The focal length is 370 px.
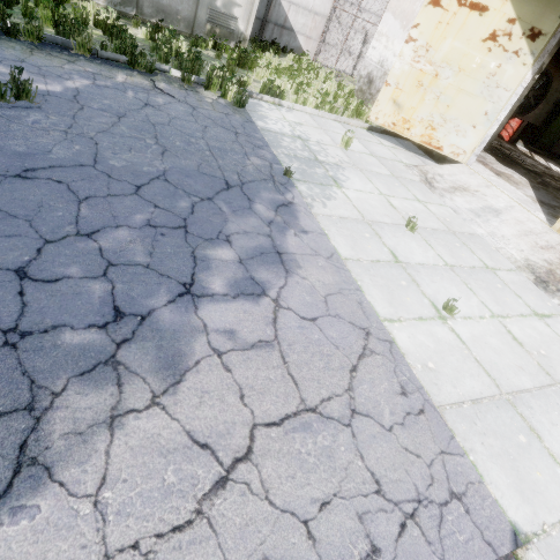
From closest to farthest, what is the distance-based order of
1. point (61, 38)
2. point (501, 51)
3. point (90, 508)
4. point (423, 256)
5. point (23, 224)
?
1. point (90, 508)
2. point (23, 224)
3. point (423, 256)
4. point (61, 38)
5. point (501, 51)

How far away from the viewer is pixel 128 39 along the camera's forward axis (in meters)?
7.49

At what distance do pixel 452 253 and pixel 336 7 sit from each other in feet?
47.9

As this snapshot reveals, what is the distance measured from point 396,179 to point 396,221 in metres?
2.13

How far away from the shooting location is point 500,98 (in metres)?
8.31

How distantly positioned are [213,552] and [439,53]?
32.5 feet

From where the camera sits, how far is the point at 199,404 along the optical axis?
266 centimetres

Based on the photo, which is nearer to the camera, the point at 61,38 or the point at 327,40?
the point at 61,38

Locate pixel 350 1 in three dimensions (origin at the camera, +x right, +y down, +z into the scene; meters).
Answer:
(3.17, -12.53, 15.37)

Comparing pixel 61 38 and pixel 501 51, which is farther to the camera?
pixel 501 51

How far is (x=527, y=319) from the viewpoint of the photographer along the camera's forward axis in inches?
204

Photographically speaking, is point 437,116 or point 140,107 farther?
point 437,116

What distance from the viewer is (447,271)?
5.41 meters

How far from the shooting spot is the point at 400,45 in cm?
1141

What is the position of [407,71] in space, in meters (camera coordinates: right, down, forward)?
(3.10, -5.11, 8.47)

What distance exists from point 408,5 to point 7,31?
11171 millimetres

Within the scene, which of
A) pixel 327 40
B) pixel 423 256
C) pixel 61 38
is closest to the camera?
pixel 423 256

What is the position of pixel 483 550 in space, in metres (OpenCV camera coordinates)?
(1.36, 1.78, 2.62)

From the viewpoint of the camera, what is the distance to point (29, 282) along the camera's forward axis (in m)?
2.90

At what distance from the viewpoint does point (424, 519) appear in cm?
263

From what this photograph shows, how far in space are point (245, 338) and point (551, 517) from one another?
273 cm

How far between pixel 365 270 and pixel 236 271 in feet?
5.77

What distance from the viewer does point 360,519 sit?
249 cm
